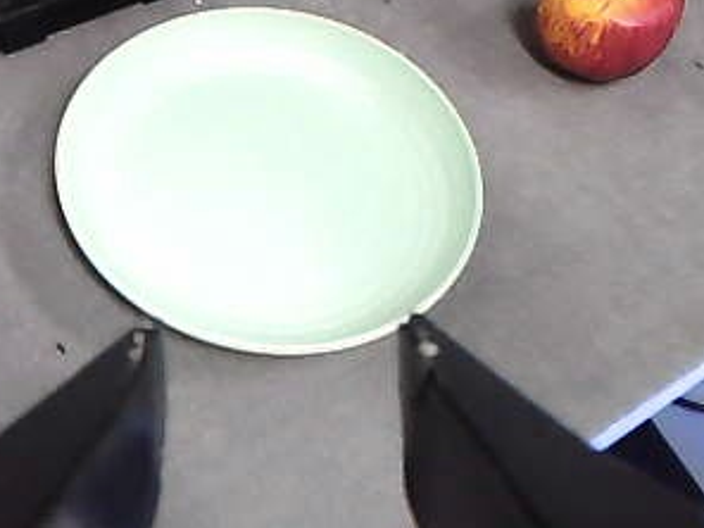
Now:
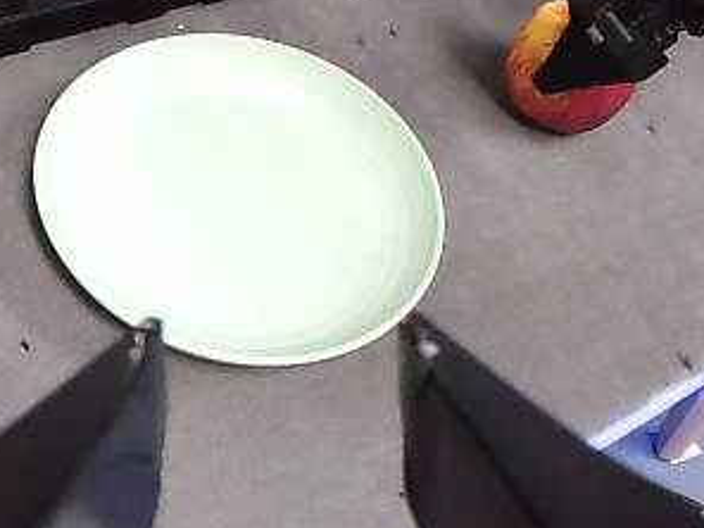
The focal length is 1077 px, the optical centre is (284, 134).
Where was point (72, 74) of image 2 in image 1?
[89, 64]
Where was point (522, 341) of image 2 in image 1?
[571, 303]
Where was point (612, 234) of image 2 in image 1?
[662, 181]
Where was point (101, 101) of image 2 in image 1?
[119, 88]
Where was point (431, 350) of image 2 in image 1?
on the gripper
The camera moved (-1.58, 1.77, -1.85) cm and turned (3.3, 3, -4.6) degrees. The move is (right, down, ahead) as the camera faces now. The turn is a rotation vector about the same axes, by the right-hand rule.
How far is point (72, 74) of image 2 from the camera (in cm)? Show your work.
In image 1: (89, 64)
Lens distortion: small
With the camera's turn undone = (89, 64) rotated by (-3.3, -3, 4.6) degrees = (35, 108)
Parallax in x = 35 - 72 = -37 px
Pixels from centre = 35 - 284 = -249 px
Depth = (focal length * move right - pixels from centre * move ahead) / parallax = (1077 * (-1.58) - (-249) * (-1.85)) / (-37) = (-1701.66 - 460.65) / (-37) = -2162.31 / (-37) = 58.4 cm
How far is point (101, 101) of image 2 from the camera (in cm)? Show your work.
In image 1: (119, 88)
Lens distortion: small
With the camera's turn undone = (119, 88) rotated by (-3.3, -3, 4.6) degrees = (63, 134)
Parallax in x = 63 - 101 = -38 px
Pixels from centre = 63 - 284 = -221 px
Depth = (focal length * move right - pixels from centre * move ahead) / parallax = (1077 * (-1.58) - (-221) * (-1.85)) / (-38) = (-1701.66 - 408.85) / (-38) = -2110.51 / (-38) = 55.5 cm
